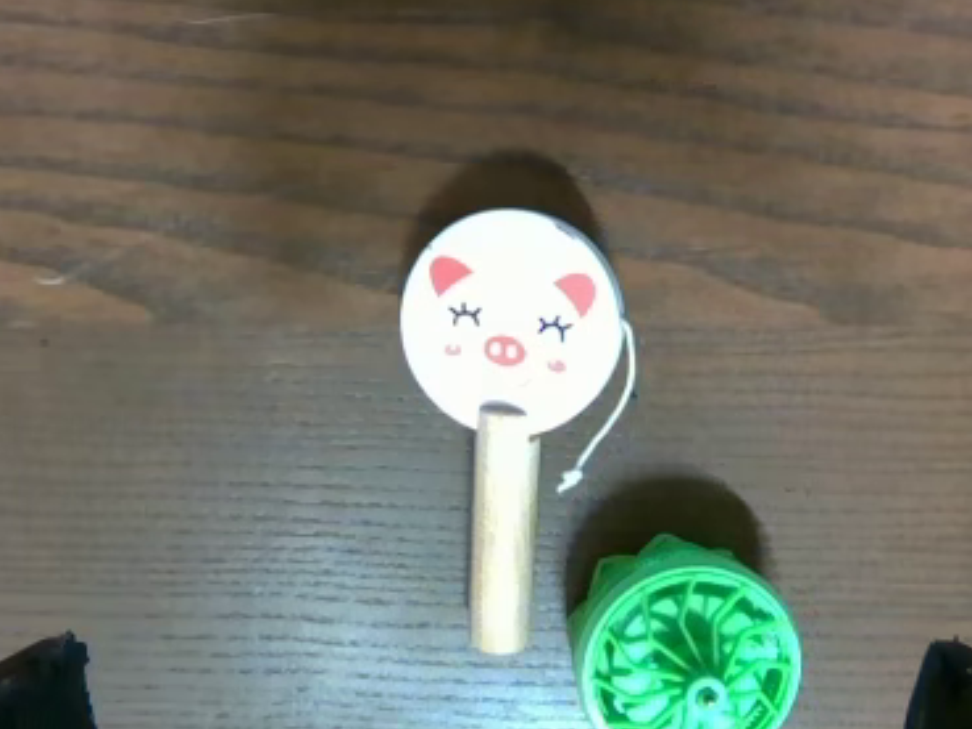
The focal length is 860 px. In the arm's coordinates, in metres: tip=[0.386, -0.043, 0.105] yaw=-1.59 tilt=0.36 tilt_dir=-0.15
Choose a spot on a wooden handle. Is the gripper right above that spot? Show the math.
Wooden handle: pixel (509, 448)
Where the gripper would land: (462, 475)
Offset right in the picture ≈ 0.010 m
Offset up in the picture ≈ 0.010 m
Picture right, in the arm's axes = (cos(yaw), sin(yaw)) = (cos(-1.59), sin(-1.59)) = (-0.019, -1.000)
Picture up, in the arm's axes = (-sin(yaw), cos(yaw)) = (1.000, -0.019)
Move = offset right * picture right + offset up * picture up = 0.010 * (-0.019, -1.000) + 0.010 * (1.000, -0.019) = (0.010, -0.010) m
Goal = tip + move = (0.386, -0.043) + (0.010, -0.010) = (0.396, -0.053) m
Length of the move = sqrt(0.010^2 + (-0.010)^2) = 0.014 m
Lined up (within 0.02 m)? 0.014 < 0.02, so yes
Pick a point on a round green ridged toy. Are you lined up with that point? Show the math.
Round green ridged toy: pixel (683, 635)
Where the gripper would land: (462, 475)
Offset right in the picture ≈ 0.049 m
Offset up in the picture ≈ -0.031 m
Picture right, in the arm's axes = (cos(yaw), sin(yaw)) = (cos(-1.59), sin(-1.59)) = (-0.019, -1.000)
Picture up, in the arm's axes = (-sin(yaw), cos(yaw)) = (1.000, -0.019)
Move = offset right * picture right + offset up * picture up = 0.049 * (-0.019, -1.000) + (-0.031) * (1.000, -0.019) = (-0.032, -0.048) m
Goal = tip + move = (0.386, -0.043) + (-0.032, -0.048) = (0.354, -0.091) m
Length of the move = sqrt((-0.032)^2 + (-0.048)^2) = 0.058 m
Lined up (within 0.02 m)? 0.058 >= 0.02, so no
